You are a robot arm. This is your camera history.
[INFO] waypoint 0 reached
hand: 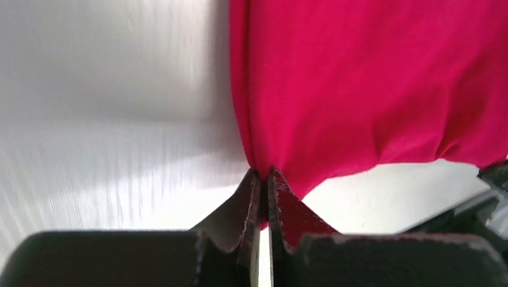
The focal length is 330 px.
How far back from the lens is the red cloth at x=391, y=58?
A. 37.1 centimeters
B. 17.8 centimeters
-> B. 17.8 centimeters
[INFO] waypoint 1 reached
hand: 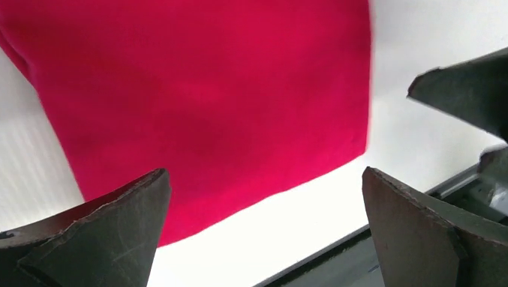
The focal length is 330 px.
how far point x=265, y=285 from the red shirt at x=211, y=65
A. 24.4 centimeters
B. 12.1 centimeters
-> A. 24.4 centimeters
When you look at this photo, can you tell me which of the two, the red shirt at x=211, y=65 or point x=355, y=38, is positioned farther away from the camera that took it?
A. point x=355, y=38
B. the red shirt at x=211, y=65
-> A. point x=355, y=38
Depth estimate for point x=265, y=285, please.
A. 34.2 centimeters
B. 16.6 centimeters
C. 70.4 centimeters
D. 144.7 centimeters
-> A. 34.2 centimeters
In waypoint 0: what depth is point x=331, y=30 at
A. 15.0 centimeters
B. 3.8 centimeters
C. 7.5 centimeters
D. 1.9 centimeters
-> A. 15.0 centimeters
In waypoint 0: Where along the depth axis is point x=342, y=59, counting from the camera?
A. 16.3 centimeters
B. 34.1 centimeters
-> A. 16.3 centimeters
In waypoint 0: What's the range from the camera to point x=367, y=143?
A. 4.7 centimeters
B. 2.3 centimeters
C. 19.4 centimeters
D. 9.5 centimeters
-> C. 19.4 centimeters
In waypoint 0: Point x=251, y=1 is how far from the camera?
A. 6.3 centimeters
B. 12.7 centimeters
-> B. 12.7 centimeters
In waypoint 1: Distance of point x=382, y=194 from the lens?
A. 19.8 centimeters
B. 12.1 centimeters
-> B. 12.1 centimeters
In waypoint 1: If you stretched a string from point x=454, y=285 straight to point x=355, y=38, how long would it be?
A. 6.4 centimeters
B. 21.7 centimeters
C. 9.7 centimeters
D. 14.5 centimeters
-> B. 21.7 centimeters
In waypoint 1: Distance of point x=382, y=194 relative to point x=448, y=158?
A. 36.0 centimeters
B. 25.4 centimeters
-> A. 36.0 centimeters
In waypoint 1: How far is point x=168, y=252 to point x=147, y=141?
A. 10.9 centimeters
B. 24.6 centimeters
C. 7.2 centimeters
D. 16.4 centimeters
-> A. 10.9 centimeters
